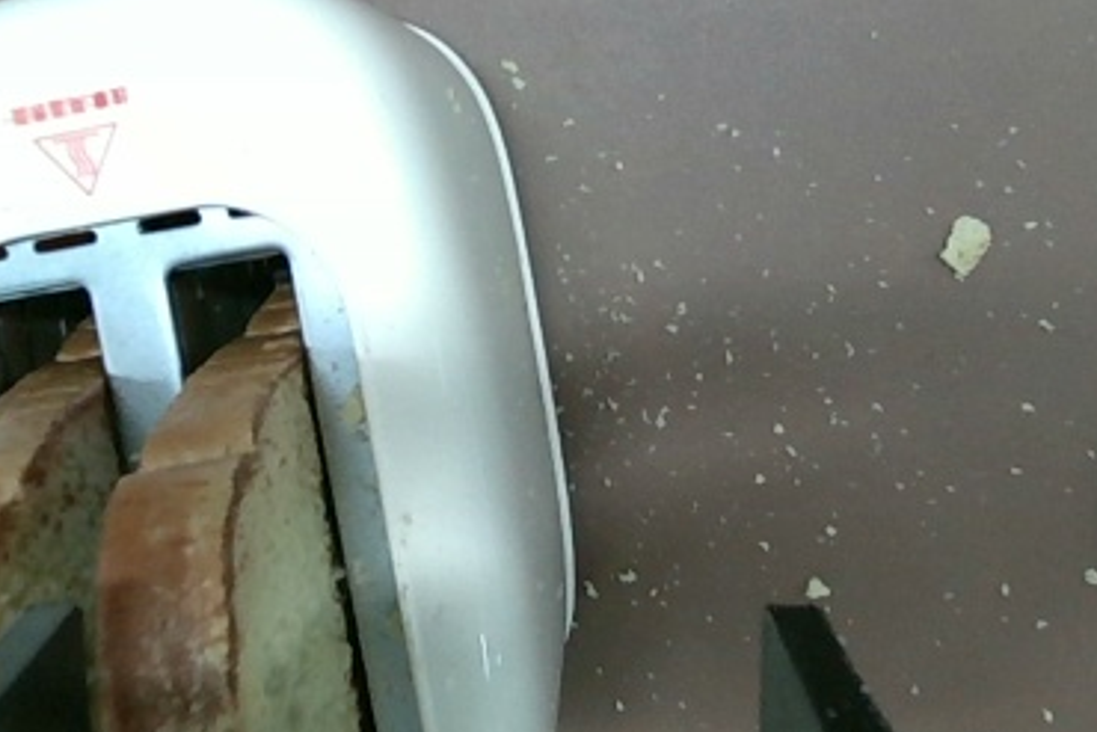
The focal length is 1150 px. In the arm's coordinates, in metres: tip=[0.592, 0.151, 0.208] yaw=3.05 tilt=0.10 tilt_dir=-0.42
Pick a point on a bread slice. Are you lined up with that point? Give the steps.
Bread slice: at (229, 674)
Going straight down, the gripper lands at: (476, 494)
Offset right in the picture ≈ -0.029 m
Offset up in the picture ≈ -0.008 m
Picture right, in the arm's axes = (cos(yaw), sin(yaw)) = (cos(3.05), sin(3.05)) = (-0.996, 0.091)
Picture up, in the arm's axes = (-sin(yaw), cos(yaw)) = (-0.091, -0.996)
Move = offset right · picture right + offset up · picture up = -0.029 · (-0.996, 0.091) + (-0.008) · (-0.091, -0.996) = (0.030, 0.005) m
New position = tip + move = (0.592, 0.151) + (0.030, 0.005) = (0.622, 0.156) m
Length of the move = √(0.030² + 0.005²) = 0.030 m
Lined up (within 0.02 m)? 0.030 ≥ 0.02, so no
